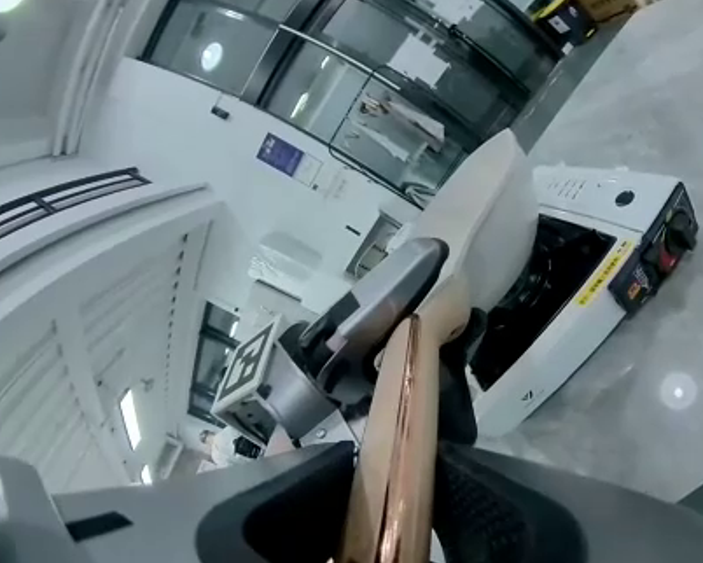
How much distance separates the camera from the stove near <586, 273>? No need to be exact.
The stove near <586, 273> appears at a camera distance of 0.2 m.
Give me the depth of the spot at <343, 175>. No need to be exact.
The spot at <343, 175> is at a depth of 2.6 m.
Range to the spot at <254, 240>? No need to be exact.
The spot at <254, 240> sits 2.9 m from the camera.
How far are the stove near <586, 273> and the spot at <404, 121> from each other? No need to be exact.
The Euclidean distance from the stove near <586, 273> to the spot at <404, 121> measures 2.3 m.
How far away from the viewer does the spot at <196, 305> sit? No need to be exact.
The distance between the lens and the spot at <196, 305> is 3.3 m.
